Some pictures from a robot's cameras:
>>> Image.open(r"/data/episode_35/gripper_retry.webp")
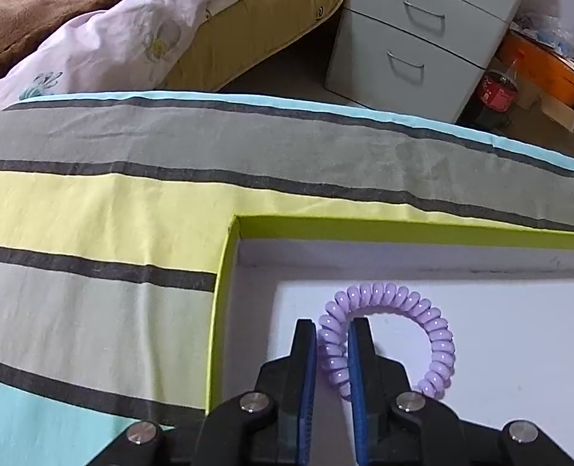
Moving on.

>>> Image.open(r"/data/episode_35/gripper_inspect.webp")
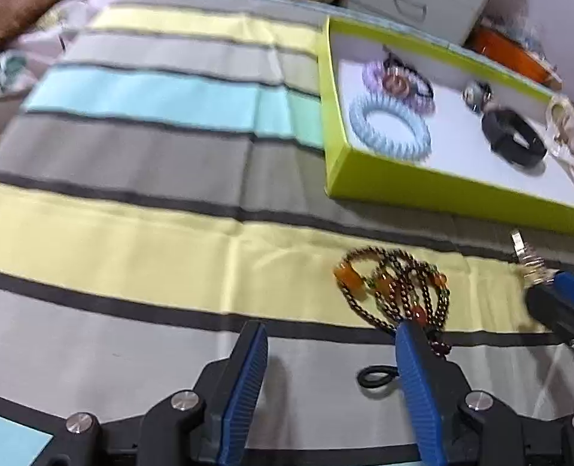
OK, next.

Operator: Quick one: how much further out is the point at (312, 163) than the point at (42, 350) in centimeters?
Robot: 7.7
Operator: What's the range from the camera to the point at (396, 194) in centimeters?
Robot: 18.1
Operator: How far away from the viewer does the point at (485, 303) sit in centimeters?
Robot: 16.9
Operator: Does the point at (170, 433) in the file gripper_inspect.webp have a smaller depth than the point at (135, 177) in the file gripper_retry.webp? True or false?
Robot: True
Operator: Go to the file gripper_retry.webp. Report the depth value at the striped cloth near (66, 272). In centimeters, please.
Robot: 13.5
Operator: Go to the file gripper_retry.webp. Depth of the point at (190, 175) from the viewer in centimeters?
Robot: 16.6
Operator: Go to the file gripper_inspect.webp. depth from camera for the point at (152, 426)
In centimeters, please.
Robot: 7.0
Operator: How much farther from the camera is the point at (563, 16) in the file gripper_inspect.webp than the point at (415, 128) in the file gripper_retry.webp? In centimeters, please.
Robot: 69.9
